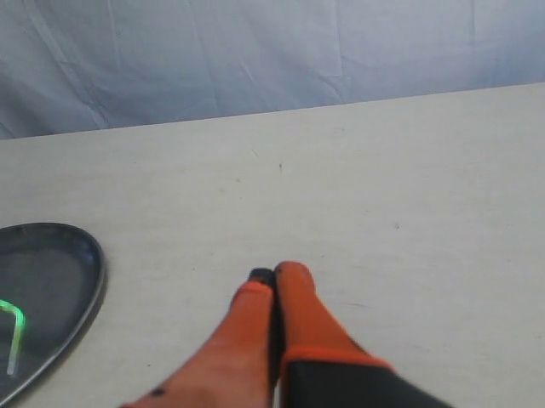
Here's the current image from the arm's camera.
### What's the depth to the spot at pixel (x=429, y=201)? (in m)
0.431 meters

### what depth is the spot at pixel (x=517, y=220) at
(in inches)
15.4 inches

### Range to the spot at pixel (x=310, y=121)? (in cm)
61.9 centimeters

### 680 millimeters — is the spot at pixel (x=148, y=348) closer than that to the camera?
yes

